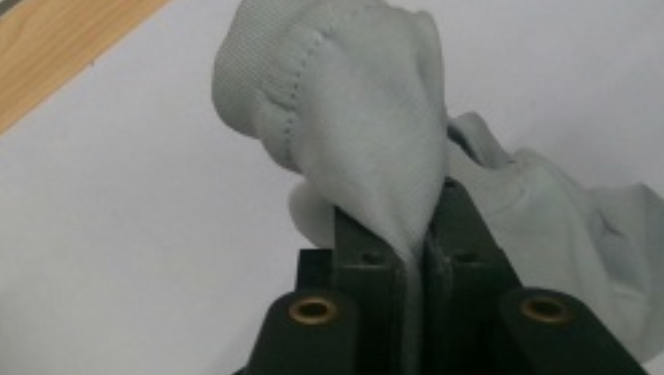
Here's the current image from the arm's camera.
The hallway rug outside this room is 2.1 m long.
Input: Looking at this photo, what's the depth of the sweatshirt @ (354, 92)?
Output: 9.5 cm.
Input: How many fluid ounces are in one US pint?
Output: 16 fluid ounces
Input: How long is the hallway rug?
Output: 2.1 m
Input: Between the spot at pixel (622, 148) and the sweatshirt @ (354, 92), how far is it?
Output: 29.7 cm.
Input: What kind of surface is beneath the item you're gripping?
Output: It is a plain, pale whitish surface.
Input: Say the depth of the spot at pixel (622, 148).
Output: 34.0 cm.
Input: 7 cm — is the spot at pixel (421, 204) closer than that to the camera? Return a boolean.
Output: False
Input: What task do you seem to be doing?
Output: Gripping and handling a grey garment
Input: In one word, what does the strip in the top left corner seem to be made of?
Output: Wood
